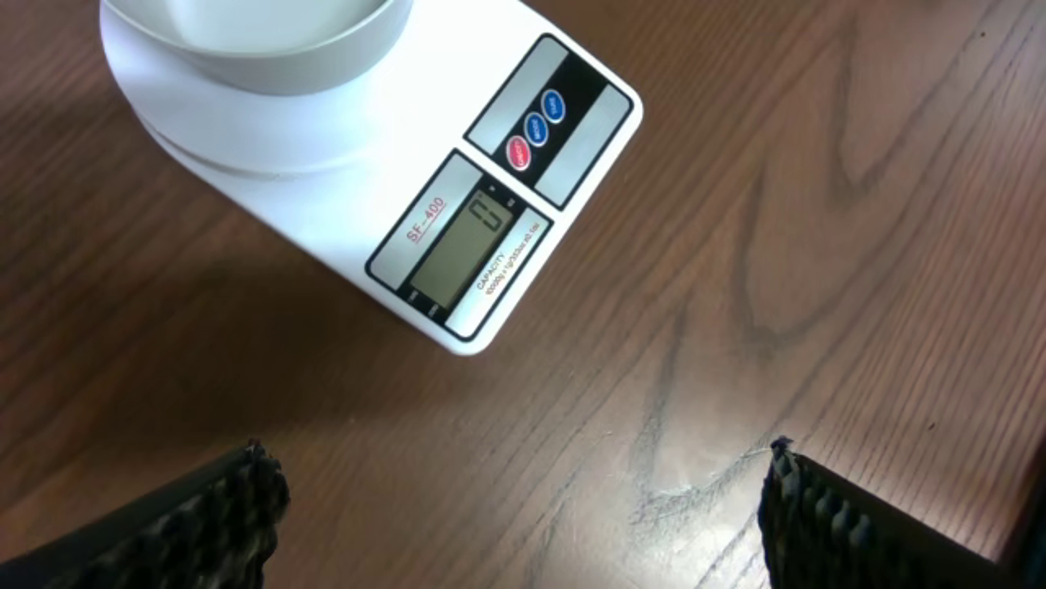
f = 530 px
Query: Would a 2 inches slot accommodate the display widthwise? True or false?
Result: True
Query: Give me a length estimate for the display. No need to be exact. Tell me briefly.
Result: 2 inches, roughly.
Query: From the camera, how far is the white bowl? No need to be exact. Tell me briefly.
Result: I'd estimate 7 inches.
